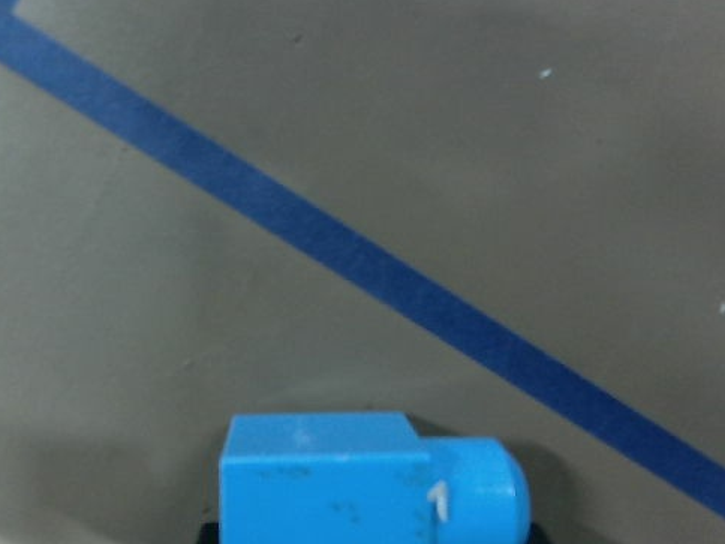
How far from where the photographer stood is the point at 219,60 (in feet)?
0.48

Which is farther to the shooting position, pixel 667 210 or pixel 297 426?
pixel 667 210

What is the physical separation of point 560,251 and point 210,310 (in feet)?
0.25

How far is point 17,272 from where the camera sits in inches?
5.63

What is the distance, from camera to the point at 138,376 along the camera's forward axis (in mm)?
147

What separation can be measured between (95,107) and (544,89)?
95mm

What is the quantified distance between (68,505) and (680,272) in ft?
0.47

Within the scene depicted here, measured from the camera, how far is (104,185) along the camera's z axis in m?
0.14

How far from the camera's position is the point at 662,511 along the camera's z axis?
16.1cm

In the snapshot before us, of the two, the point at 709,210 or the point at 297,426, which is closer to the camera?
the point at 297,426

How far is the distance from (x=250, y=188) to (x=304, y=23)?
0.118 feet

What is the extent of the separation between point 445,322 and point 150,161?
0.07m

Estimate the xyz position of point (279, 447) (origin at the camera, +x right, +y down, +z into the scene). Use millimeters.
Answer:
(-15, 31, 122)

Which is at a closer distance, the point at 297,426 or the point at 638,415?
the point at 297,426

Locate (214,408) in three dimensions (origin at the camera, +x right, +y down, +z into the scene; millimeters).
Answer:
(-32, 30, 149)

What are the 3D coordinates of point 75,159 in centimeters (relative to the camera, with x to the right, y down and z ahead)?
(-6.0, -2.3, 14.3)

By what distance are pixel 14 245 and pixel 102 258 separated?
18 mm

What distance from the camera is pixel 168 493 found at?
0.15 m

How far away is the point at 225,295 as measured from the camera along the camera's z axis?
0.485 ft

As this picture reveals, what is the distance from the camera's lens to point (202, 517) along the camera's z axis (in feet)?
0.49

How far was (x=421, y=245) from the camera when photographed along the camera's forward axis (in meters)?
0.15
